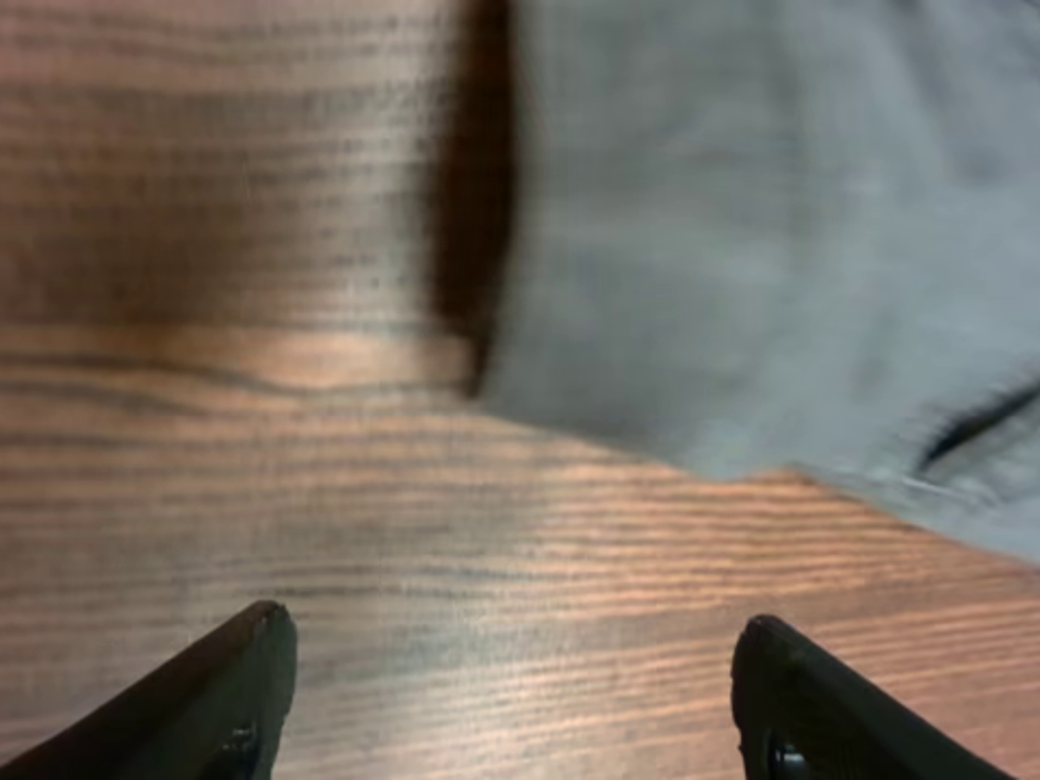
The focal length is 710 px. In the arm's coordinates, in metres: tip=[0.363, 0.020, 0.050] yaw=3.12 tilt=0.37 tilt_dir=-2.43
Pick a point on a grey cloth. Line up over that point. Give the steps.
Grey cloth: pixel (861, 144)
Spot straight below the gripper: (439, 490)
Error right in the image ≈ 0.095 m
Error up in the image ≈ 0.075 m
Image right, in the arm's axes = (cos(yaw), sin(yaw)) = (cos(3.12), sin(3.12)) = (-1.000, 0.022)
Image up, in the arm's axes = (-sin(yaw), cos(yaw)) = (-0.022, -1.000)
Move = error right × image right + error up × image up = 0.095 × (-1.000, 0.022) + 0.075 × (-0.022, -1.000) = (-0.097, -0.073) m
New position = tip + move = (0.363, 0.020) + (-0.097, -0.073) = (0.266, -0.053) m
Distance to move = √((-0.097)² + (-0.073)²) = 0.121 m
Lined up to begin with (within 0.02 m)? 0.121 ≥ 0.02, so no
